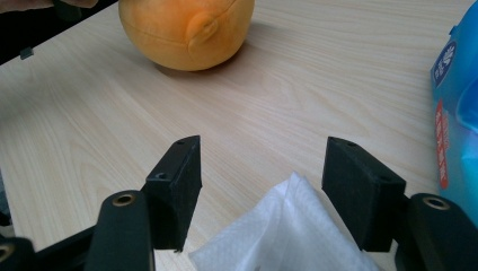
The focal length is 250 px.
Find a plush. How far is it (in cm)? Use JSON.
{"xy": [188, 33], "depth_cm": 21.6}
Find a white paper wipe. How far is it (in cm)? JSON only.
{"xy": [284, 237], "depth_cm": 12.9}
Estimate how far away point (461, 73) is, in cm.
13.2
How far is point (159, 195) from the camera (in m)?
0.069
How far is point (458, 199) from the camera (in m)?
0.106
